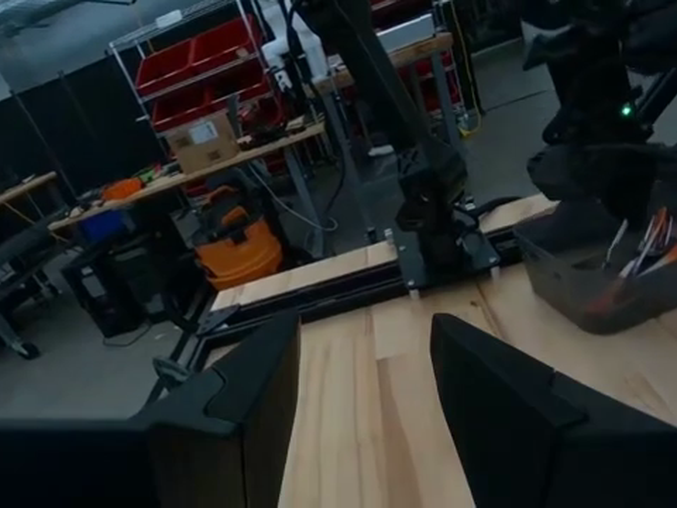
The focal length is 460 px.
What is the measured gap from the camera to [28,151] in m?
4.321

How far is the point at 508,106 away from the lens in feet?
14.141

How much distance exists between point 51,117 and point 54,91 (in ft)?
0.810

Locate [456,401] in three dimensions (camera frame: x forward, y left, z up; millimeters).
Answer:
(91, -24, -29)

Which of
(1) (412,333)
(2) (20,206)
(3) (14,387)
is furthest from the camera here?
(2) (20,206)

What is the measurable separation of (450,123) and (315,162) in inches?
49.87

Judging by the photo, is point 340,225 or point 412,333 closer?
point 412,333

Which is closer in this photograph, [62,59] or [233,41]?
[233,41]

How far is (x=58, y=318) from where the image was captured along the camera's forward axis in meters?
3.480

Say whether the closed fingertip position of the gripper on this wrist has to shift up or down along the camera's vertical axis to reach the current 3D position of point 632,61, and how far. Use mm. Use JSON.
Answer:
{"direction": "up", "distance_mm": 182}

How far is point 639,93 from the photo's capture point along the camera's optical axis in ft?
1.392

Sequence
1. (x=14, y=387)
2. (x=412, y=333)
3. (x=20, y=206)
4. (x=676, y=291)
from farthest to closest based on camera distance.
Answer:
(x=20, y=206), (x=14, y=387), (x=412, y=333), (x=676, y=291)

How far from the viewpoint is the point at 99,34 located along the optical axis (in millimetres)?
4322

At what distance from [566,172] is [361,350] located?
291mm

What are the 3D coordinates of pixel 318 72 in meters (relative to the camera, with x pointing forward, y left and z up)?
(2.416, 0.108, 0.958)

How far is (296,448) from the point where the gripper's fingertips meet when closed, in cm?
37.9

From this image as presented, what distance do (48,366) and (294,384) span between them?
3347 millimetres

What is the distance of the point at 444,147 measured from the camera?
0.563m

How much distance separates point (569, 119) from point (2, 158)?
207.54 inches

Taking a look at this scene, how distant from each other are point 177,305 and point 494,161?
7.737 ft

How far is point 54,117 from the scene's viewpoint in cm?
424.6

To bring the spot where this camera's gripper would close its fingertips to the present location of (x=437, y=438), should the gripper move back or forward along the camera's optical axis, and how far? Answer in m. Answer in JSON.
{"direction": "forward", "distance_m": 0.290}

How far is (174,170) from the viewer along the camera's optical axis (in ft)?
9.470

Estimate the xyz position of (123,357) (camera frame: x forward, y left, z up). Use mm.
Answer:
(2584, 1232, -595)

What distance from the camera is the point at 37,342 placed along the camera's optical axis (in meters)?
3.216

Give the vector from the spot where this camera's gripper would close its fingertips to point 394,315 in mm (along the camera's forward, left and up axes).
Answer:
(478, -63, -59)
